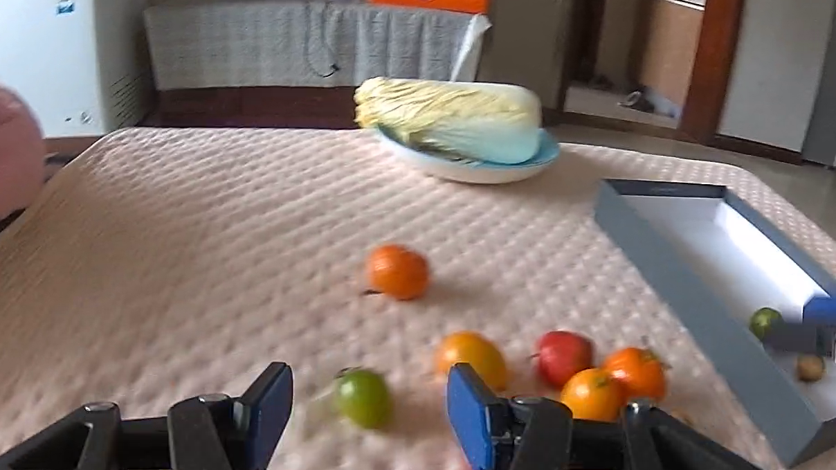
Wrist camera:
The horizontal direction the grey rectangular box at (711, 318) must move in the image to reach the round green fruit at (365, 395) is left.
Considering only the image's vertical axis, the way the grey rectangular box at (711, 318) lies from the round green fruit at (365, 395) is up.
